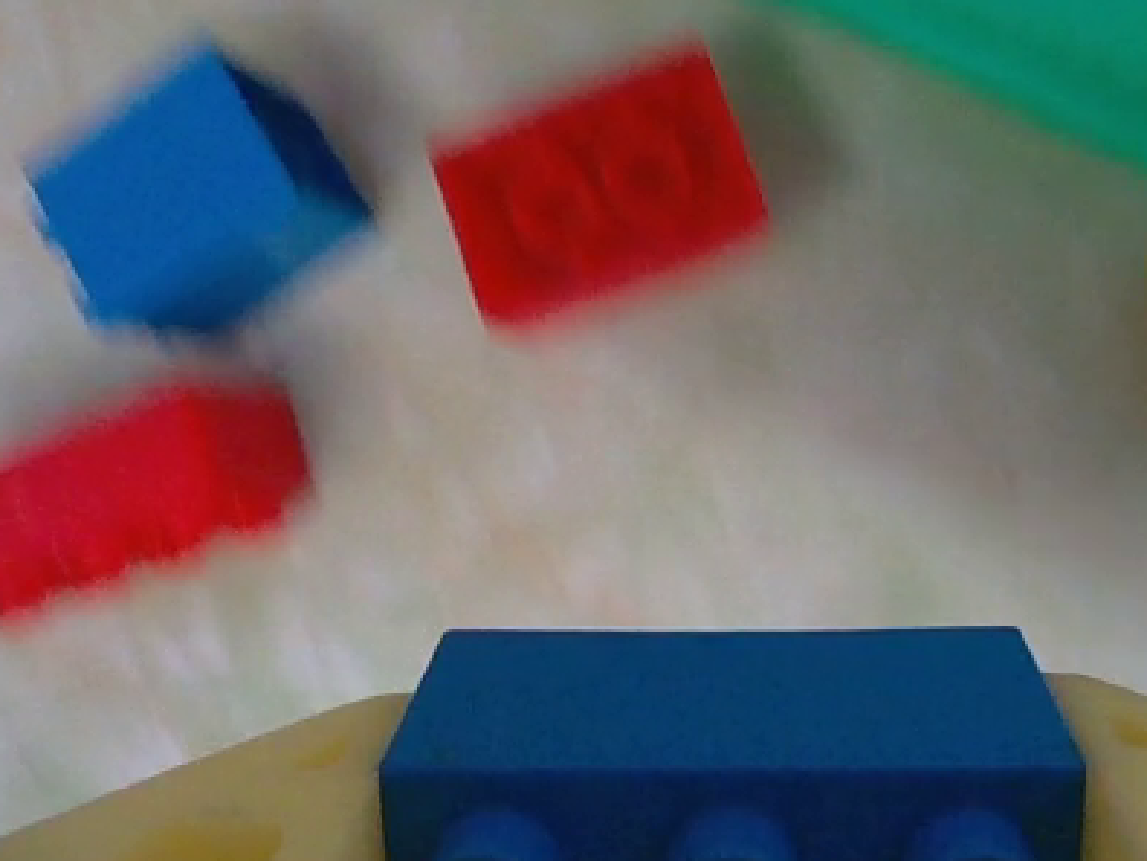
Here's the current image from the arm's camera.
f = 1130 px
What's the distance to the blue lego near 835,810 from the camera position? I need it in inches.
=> 3 inches
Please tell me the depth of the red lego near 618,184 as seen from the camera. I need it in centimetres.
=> 18 centimetres
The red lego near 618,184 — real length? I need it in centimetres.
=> 5 centimetres
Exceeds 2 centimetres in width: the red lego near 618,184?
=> yes
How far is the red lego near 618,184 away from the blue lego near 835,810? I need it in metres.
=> 0.12 metres
